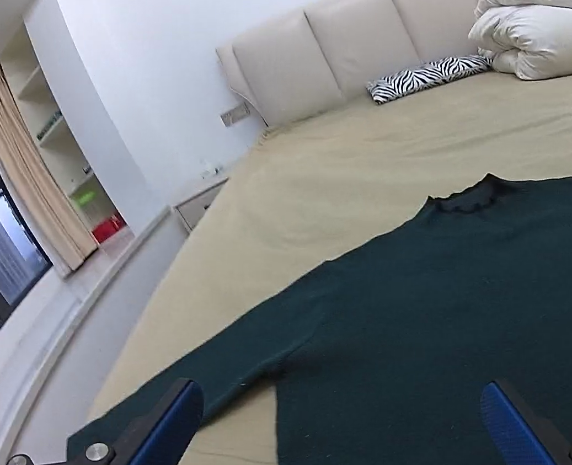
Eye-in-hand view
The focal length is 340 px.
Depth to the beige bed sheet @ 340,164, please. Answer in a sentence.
The z-distance from the camera to the beige bed sheet @ 340,164 is 82.4 cm.
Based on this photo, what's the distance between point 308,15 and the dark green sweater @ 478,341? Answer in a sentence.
The real-world distance between point 308,15 and the dark green sweater @ 478,341 is approximately 175.0 cm.
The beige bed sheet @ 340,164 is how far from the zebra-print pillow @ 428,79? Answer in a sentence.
A straight line from the zebra-print pillow @ 428,79 to the beige bed sheet @ 340,164 would be 87.7 cm long.
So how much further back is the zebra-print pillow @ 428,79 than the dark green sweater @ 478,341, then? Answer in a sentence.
Subtracting the depth of the dark green sweater @ 478,341 from that of the zebra-print pillow @ 428,79 gives 108.0 cm.
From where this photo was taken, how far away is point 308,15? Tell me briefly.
In camera coordinates, point 308,15 has a depth of 149.3 cm.
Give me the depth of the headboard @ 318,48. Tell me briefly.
The headboard @ 318,48 lies at roughly 156.1 cm from the camera.
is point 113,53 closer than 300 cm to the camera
yes
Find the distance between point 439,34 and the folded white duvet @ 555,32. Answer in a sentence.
The vector from point 439,34 to the folded white duvet @ 555,32 has a length of 77.6 cm.
